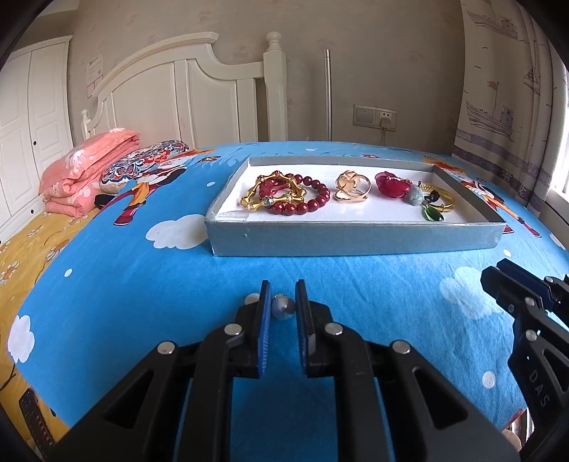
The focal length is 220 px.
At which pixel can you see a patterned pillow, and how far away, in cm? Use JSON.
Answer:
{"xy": [142, 165], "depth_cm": 55.6}

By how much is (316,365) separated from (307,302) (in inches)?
1.35

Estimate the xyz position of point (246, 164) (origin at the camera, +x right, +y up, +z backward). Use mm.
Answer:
(-49, 92, -279)

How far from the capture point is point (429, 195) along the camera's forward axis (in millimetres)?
230

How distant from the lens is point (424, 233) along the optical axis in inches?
5.74

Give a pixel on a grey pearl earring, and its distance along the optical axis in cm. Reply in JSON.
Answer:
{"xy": [283, 307], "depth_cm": 11.4}

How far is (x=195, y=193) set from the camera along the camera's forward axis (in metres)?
0.274

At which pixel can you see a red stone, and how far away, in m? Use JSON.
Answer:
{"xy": [393, 184], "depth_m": 0.228}

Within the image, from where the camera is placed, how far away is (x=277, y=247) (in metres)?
0.159

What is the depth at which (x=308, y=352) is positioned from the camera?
67mm

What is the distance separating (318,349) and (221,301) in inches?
3.26

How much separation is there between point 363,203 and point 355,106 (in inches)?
27.19

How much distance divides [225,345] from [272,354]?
1.86 inches

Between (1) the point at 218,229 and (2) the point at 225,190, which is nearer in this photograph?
(1) the point at 218,229

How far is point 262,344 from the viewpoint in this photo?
2.79 inches

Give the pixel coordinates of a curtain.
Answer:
(509, 82)

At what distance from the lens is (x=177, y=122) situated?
85.8 cm

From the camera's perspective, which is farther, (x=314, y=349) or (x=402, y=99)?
(x=402, y=99)

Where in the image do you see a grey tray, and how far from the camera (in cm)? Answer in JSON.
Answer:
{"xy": [356, 236], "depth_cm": 15.1}

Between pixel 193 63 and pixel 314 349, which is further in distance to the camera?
pixel 193 63

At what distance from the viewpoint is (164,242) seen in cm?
18.6

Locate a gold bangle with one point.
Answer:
(285, 194)

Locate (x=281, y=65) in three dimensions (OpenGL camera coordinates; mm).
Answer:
(-10, 618, -631)
